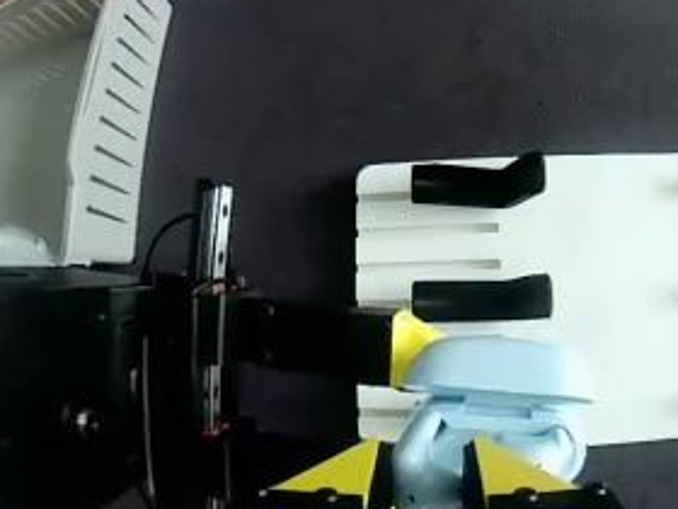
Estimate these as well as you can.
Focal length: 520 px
What distance separates the case near (495,386) from the camera? Answer: 114 mm
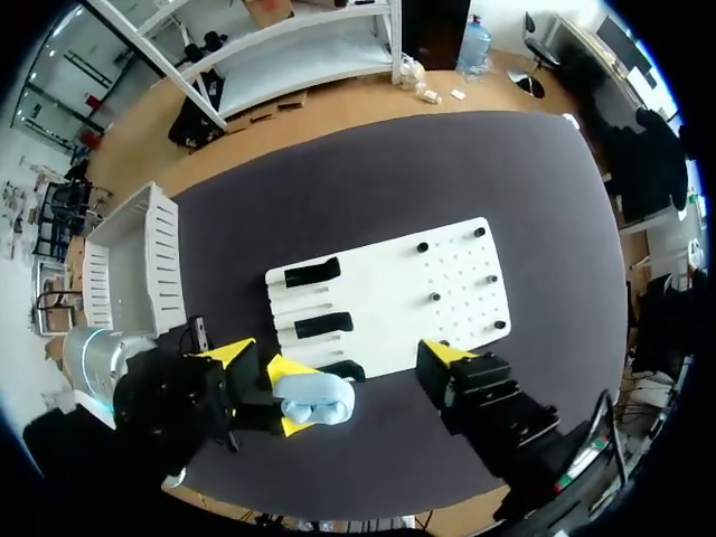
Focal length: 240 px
What distance separates the case near (319,401) from the camera? Answer: 126 mm
